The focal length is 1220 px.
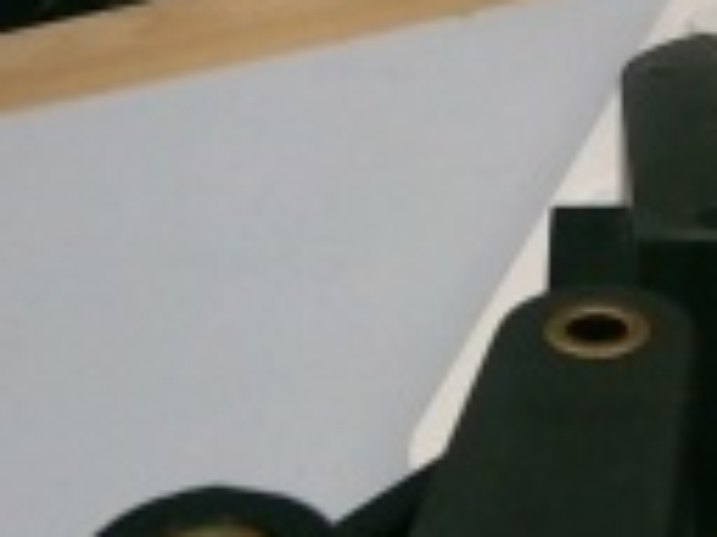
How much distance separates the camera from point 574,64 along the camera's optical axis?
0.384m

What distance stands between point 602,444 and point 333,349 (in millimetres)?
247

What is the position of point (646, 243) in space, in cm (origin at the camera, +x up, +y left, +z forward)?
(0.2, -1.9, 7.9)

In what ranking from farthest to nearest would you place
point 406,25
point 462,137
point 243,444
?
point 406,25 > point 462,137 > point 243,444

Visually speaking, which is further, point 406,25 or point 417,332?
point 406,25

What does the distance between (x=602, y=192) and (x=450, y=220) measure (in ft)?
0.209

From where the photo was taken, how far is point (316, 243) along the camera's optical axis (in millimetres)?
345

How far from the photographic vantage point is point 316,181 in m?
0.365

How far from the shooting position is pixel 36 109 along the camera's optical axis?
42.9cm

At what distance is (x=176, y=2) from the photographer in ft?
1.671

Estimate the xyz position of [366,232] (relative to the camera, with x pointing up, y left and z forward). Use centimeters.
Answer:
(1.0, -0.4, 34.3)

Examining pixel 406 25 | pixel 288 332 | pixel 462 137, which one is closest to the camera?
pixel 288 332

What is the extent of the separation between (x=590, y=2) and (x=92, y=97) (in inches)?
6.68

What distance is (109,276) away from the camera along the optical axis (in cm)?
35.3

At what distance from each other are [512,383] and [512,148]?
0.292 metres

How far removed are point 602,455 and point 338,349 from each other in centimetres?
24.7

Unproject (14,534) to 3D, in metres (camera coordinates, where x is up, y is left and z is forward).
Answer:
(-0.057, 0.072, 0.290)

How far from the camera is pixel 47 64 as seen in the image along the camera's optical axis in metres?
0.493

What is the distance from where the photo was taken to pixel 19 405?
1.056 ft

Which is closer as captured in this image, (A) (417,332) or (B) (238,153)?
(A) (417,332)

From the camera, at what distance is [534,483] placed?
6.3cm

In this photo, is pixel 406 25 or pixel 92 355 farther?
pixel 406 25
